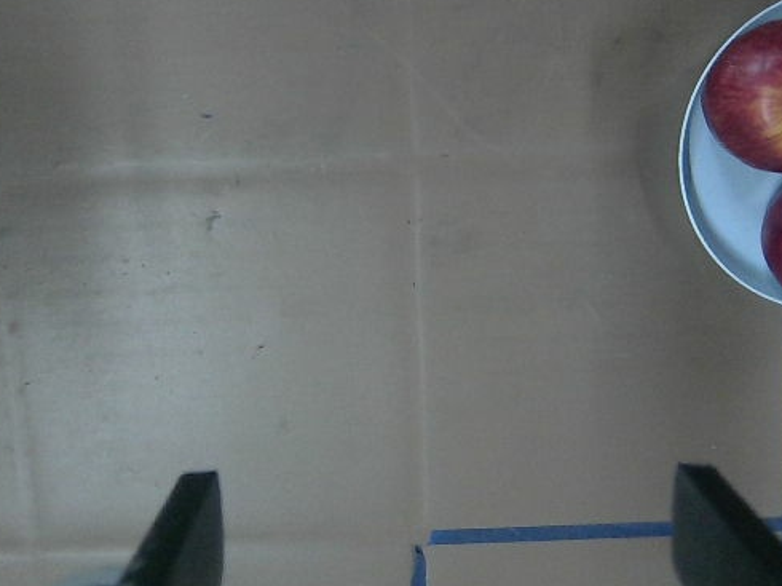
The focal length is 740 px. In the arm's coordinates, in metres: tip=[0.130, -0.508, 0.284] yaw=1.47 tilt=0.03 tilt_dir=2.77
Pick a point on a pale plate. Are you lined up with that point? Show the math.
Pale plate: pixel (726, 195)
Going straight down, the gripper lands at: (408, 282)
Gap right in the image ≈ 0.184 m
Gap up in the image ≈ 0.049 m
Image right, in the arm's axes = (cos(yaw), sin(yaw)) = (cos(1.47), sin(1.47)) = (0.101, 0.995)
Image up, in the arm's axes = (-sin(yaw), cos(yaw)) = (-0.995, 0.101)
Move = gap right × image right + gap up × image up = 0.184 × (0.101, 0.995) + 0.049 × (-0.995, 0.101) = (-0.030, 0.188) m
Goal = tip + move = (0.130, -0.508) + (-0.030, 0.188) = (0.100, -0.320) m
Distance to move = √((-0.030)² + 0.188²) = 0.190 m
Lined up (within 0.02 m)? 0.190 ≥ 0.02, so no
